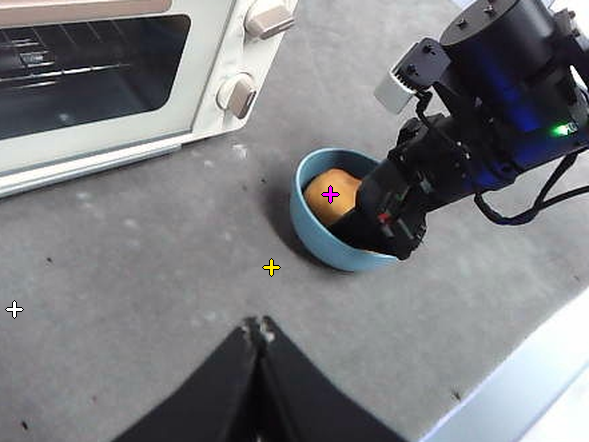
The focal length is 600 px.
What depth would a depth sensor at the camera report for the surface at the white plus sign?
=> It's 0.397 m away.
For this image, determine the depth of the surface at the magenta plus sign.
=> 0.512 m.
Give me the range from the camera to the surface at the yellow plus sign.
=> It's 0.507 m away.
